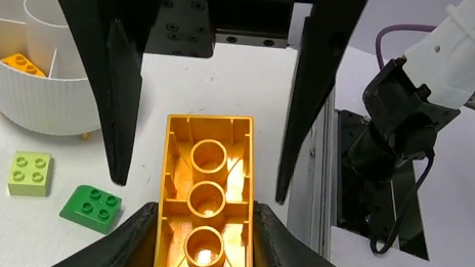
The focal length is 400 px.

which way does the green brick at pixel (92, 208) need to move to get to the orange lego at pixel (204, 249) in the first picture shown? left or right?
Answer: right
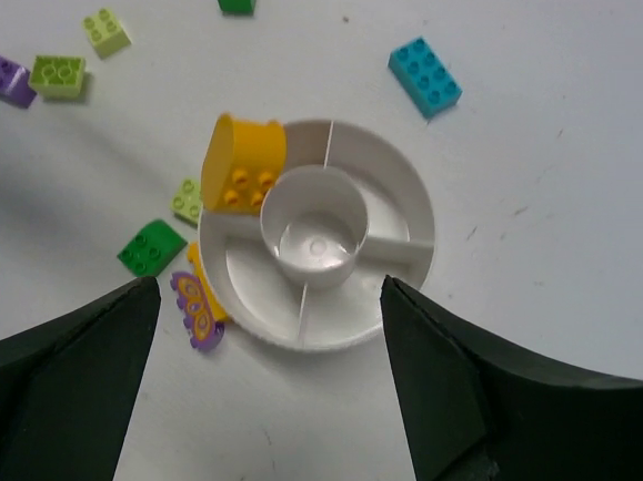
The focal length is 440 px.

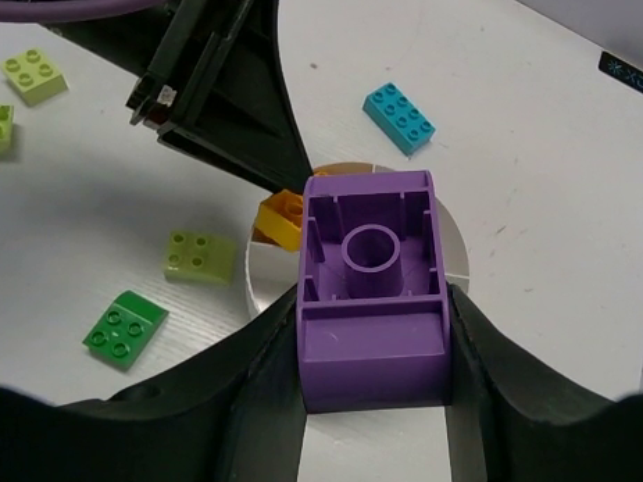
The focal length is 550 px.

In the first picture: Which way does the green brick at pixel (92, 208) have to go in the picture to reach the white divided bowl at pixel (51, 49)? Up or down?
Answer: up
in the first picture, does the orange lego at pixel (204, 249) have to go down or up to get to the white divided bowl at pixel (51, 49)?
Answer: up
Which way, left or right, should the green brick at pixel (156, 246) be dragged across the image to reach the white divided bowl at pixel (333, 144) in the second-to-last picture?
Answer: right
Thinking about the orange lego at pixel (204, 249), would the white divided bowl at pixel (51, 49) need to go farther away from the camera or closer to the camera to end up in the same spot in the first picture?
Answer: closer
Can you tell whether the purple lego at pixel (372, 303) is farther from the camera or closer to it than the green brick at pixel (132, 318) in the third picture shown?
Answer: closer
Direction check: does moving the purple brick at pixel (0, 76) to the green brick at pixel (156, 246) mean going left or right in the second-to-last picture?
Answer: right
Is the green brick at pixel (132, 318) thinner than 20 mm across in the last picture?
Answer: nope
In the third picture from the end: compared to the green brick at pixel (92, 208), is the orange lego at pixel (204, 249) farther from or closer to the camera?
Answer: closer
